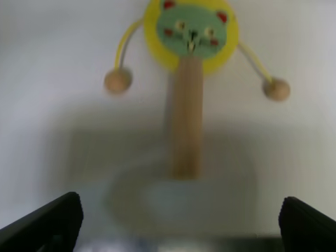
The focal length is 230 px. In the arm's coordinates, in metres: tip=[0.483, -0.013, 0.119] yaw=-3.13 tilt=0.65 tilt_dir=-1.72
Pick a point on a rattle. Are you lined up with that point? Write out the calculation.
Rattle: pixel (188, 91)
Going straight down, the gripper lands at: (176, 192)
Offset right in the picture ≈ 0.005 m
Offset up in the picture ≈ 0.053 m
Picture right, in the arm's axes = (cos(yaw), sin(yaw)) = (cos(-3.13), sin(-3.13)) = (-1.000, -0.012)
Picture up, in the arm's axes = (-sin(yaw), cos(yaw)) = (0.012, -1.000)
Move = offset right · picture right + offset up · picture up = 0.005 · (-1.000, -0.012) + 0.053 · (0.012, -1.000) = (-0.004, -0.053) m
New position = tip + move = (0.483, -0.013) + (-0.004, -0.053) = (0.479, -0.066) m
Distance to move = √((-0.004)² + (-0.053)²) = 0.053 m
Lined up (within 0.02 m)? 0.053 ≥ 0.02, so no
